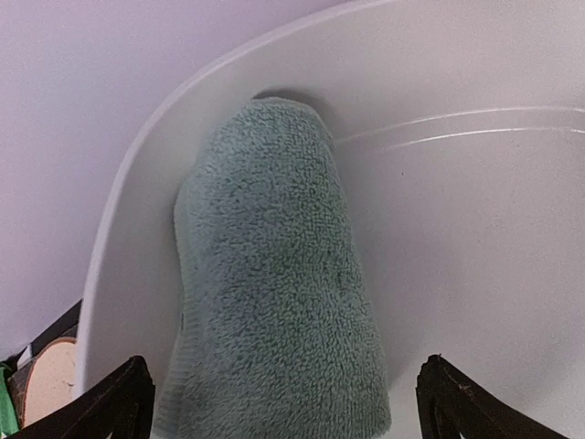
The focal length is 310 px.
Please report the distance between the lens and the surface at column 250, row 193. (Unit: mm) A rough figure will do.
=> 110 mm
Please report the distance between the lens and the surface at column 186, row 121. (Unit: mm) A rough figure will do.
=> 114 mm
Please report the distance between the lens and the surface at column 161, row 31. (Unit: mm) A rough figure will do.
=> 119 mm
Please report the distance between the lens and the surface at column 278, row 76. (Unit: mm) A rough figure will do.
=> 111 mm
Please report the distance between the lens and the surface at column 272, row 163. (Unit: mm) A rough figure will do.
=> 111 mm
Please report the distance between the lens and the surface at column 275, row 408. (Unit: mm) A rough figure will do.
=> 86 mm
